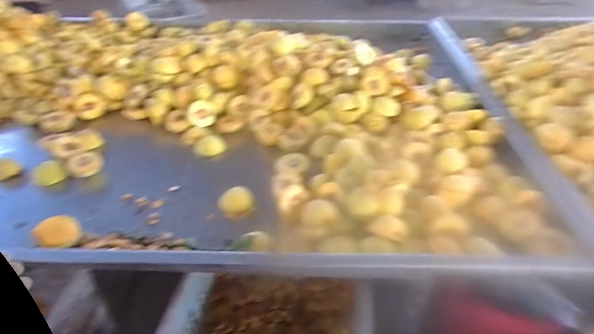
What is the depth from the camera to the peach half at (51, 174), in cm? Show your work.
Opposite edges: (32, 181), (63, 167)
Actual size across the view ≈ 6.8 cm
Size in pixels = √((63 − 32)² + (181 − 167)²) = 34 px
Focal length ≈ 390 px
Depth = focal length × actual size / size in pixels = 390 × 6.8 / 34 = 78.0 cm
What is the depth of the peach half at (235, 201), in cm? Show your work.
Opposite edges: (216, 201), (254, 201)
Actual size across the view ≈ 7.1 cm
Size in pixels = 254 − 216 = 38 px
Depth = focal length × actual size / size in pixels = 390 × 7.1 / 38 = 72.9 cm
